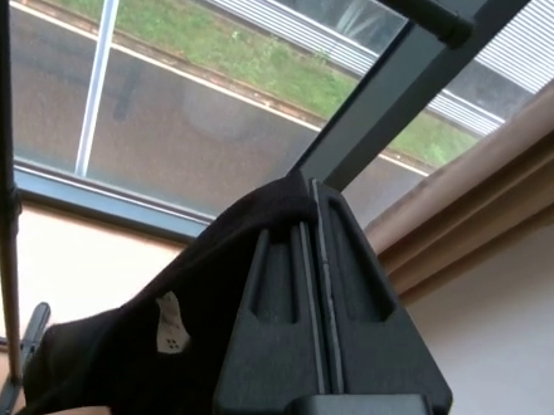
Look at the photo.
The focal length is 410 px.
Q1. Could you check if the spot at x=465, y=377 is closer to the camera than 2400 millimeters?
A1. yep

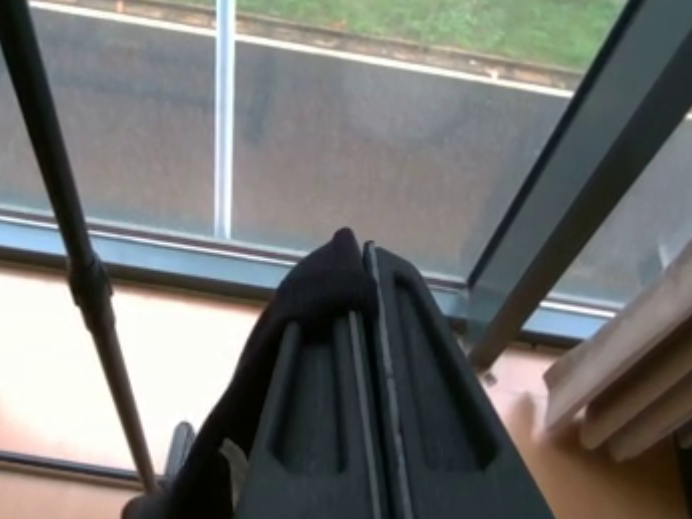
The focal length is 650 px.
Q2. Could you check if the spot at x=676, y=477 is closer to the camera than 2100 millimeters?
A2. yep

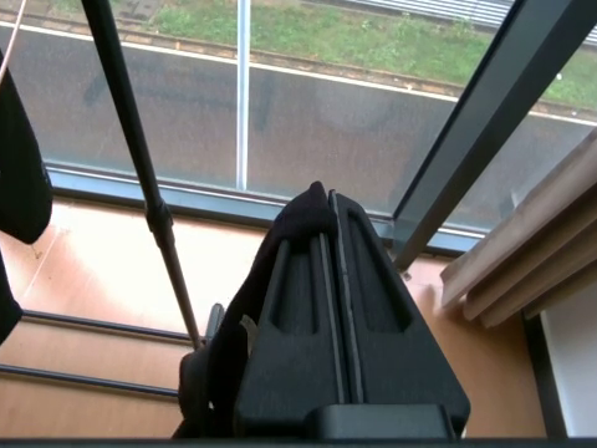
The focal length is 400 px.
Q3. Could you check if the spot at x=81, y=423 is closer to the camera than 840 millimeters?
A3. nope

